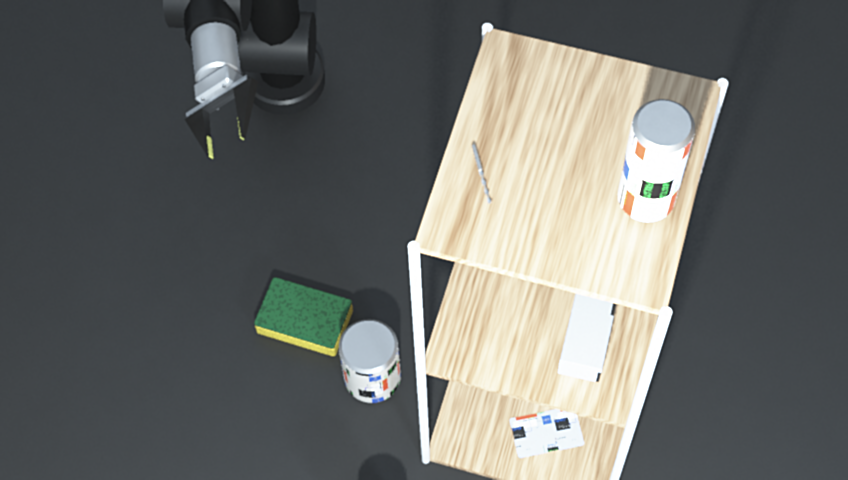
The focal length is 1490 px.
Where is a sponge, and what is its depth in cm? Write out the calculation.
Location: (303, 316)
Edge pixels: (262, 303), (345, 329)
Apparent size = sqrt((345 - 262)^2 + (329 - 303)^2) = 87 px
Real size ≈ 11.7 cm
Depth = focal length * real size / apparent size = 1490 * 11.7 / 87 = 200.4 cm
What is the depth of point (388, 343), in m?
1.855
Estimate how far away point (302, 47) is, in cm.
202.6
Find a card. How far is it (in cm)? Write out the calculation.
Location: (545, 432)
Edge pixels: (514, 438), (578, 425)
Apparent size = sqrt((578 - 514)^2 + (438 - 425)^2) = 65 px
Real size ≈ 8.4 cm
Depth = focal length * real size / apparent size = 1490 * 8.4 / 65 = 192.6 cm
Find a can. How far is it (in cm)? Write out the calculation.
Location: (655, 159)
Edge pixels: (626, 152), (684, 168)
Apparent size = sqrt((684 - 626)^2 + (168 - 152)^2) = 60 px
Real size ≈ 5.1 cm
Depth = focal length * real size / apparent size = 1490 * 5.1 / 60 = 126.6 cm
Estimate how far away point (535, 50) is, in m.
1.447
